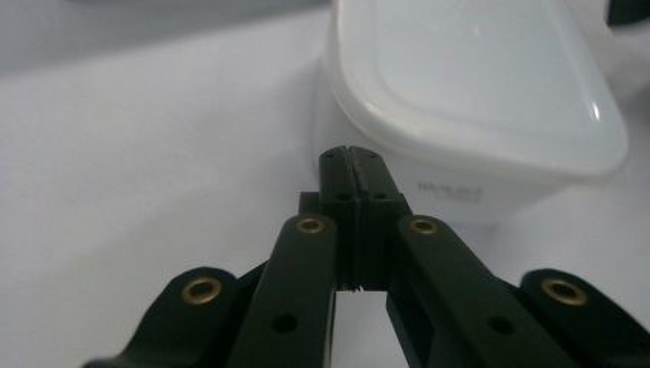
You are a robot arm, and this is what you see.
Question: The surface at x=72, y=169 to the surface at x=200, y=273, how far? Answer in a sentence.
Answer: That's roughly 10.6 centimeters.

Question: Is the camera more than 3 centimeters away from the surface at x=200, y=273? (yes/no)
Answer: yes

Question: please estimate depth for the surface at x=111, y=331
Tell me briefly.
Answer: About 11.1 centimeters.

